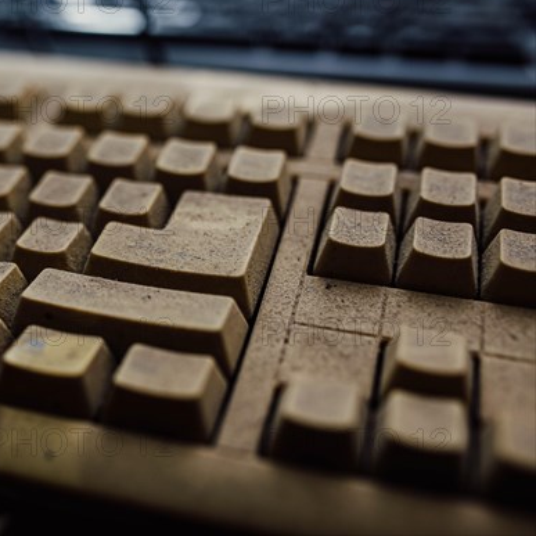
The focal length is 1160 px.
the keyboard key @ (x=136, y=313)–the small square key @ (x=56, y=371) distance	2.1 cm
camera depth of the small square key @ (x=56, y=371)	22.4 cm
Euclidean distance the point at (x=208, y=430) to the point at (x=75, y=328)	3.6 cm
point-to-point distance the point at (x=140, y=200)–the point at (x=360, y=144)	5.5 cm
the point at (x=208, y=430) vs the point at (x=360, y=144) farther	the point at (x=360, y=144)
